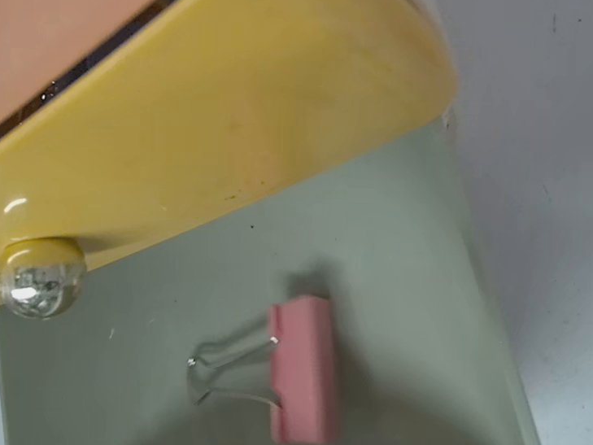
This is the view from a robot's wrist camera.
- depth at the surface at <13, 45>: 0.060 m
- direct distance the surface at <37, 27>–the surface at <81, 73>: 0.009 m
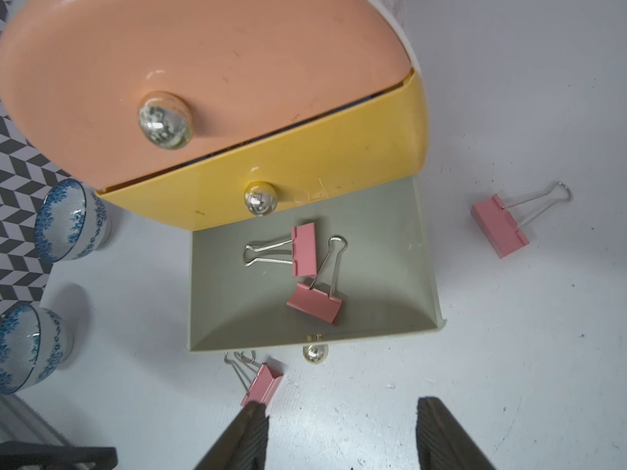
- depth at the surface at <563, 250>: 0.240 m
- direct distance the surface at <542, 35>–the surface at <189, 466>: 0.576 m
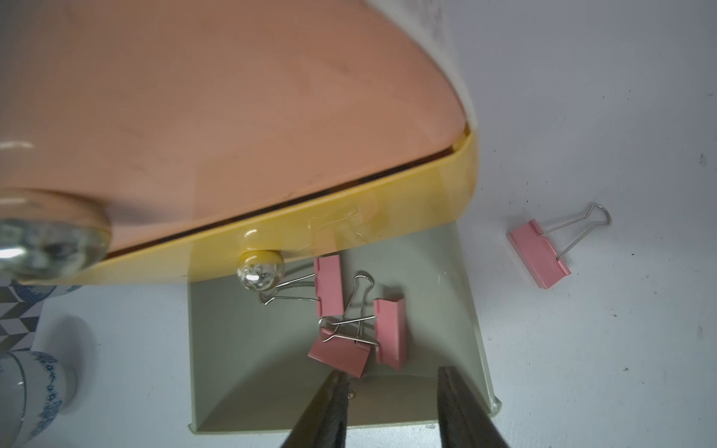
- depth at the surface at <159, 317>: 0.324 m
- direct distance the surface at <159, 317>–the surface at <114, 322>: 0.080 m
